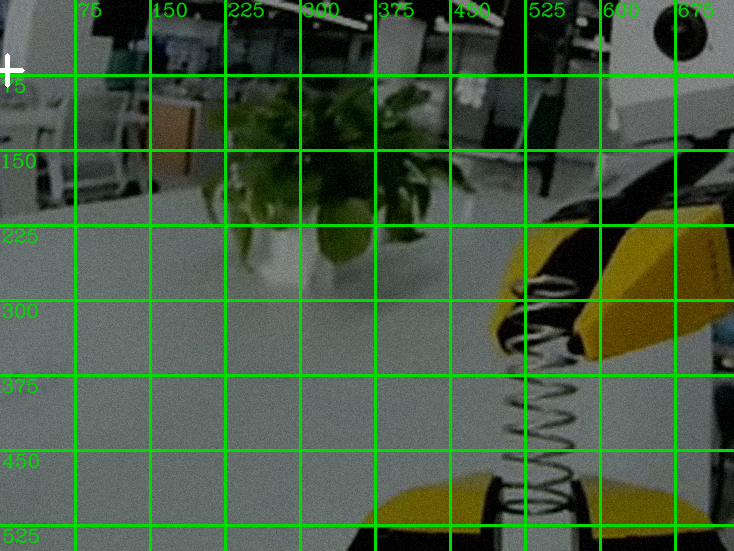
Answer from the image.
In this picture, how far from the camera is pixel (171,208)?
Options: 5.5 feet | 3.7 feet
3.7 feet
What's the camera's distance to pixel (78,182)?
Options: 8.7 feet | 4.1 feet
8.7 feet
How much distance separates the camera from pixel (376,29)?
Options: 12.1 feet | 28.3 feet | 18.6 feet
18.6 feet
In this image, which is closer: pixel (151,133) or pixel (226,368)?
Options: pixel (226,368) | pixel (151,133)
pixel (226,368)
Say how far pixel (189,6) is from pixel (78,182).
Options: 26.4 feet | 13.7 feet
13.7 feet
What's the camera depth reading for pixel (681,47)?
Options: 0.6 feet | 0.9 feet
0.6 feet
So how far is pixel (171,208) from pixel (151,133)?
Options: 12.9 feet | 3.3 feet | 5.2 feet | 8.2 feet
12.9 feet
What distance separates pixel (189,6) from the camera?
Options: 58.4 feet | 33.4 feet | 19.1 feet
19.1 feet
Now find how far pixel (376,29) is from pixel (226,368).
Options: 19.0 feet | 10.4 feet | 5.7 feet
19.0 feet
